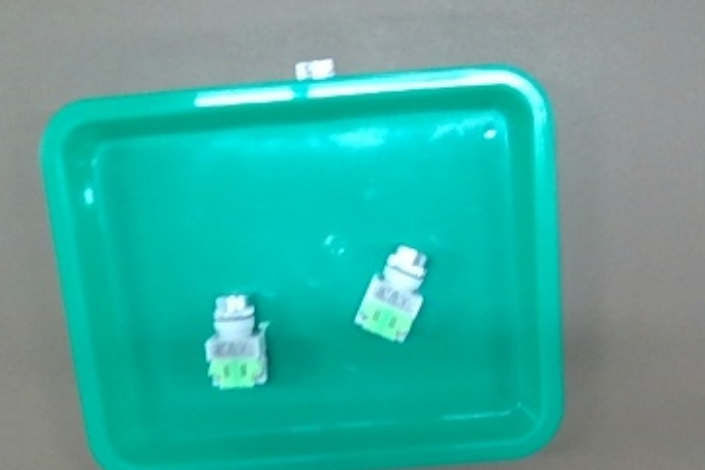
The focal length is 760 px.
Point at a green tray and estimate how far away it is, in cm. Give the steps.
Location: (268, 191)
Edges: (65, 295), (555, 258)
Size in the image = sqrt((555 - 65)^2 + (295 - 258)^2) = 491 px
Actual size: about 32.8 cm
Depth = focal length * actual size / size in the image = 760 * 32.8 / 491 = 50.8 cm
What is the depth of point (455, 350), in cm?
54.0
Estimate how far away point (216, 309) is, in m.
0.513
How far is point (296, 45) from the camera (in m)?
0.498
